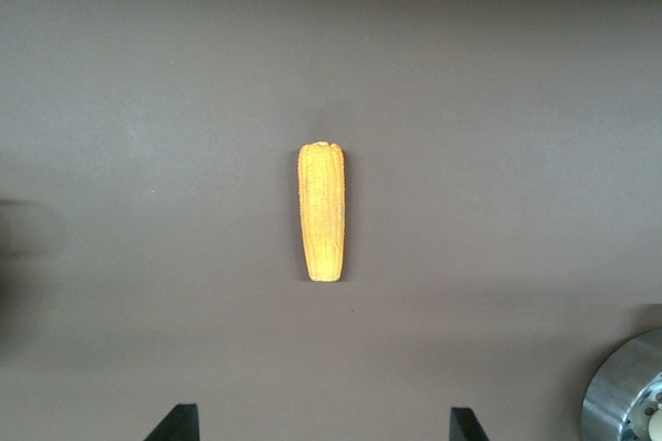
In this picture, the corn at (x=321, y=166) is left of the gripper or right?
Left.
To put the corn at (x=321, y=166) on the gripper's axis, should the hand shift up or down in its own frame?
Up.
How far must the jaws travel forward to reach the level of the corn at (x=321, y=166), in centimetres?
Approx. 31.2 cm.
